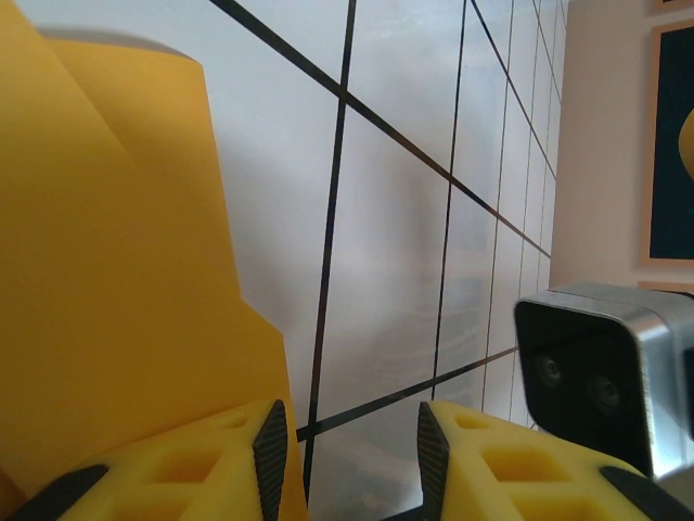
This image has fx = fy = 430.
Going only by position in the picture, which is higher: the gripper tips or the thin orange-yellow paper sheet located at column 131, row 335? the thin orange-yellow paper sheet located at column 131, row 335
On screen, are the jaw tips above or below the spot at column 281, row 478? above
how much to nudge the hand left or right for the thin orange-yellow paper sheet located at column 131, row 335 37 mm left
